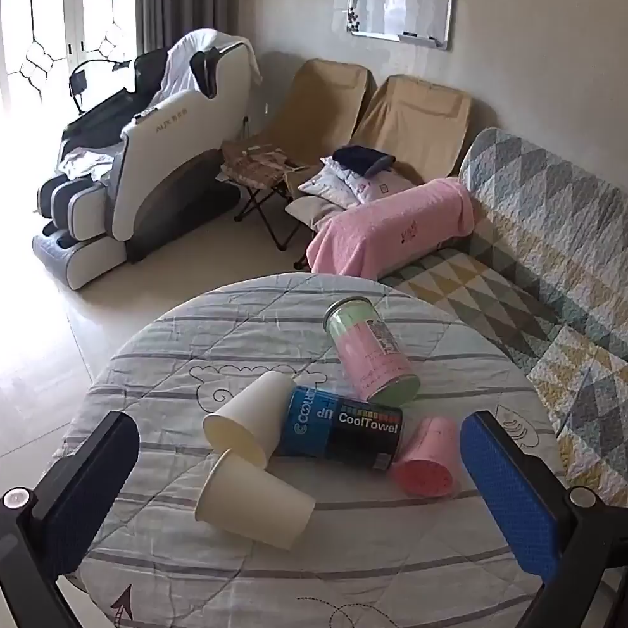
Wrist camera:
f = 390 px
closest to cam between the cream paper cup at (253, 508) and the blue CoolTowel canister at (342, 428)?
=> The cream paper cup
1.7 in of clearance, enough for the blue CoolTowel canister at (342, 428)?
=> No
What's the depth of the round quilt-covered table at (241, 613) in this frame?
=> About 9.6 in
More than 2 in wide: is that true of the pink-and-green canister at (371, 351)?
=> Yes
Find the depth of the pink-and-green canister at (371, 351).
=> About 15.9 in
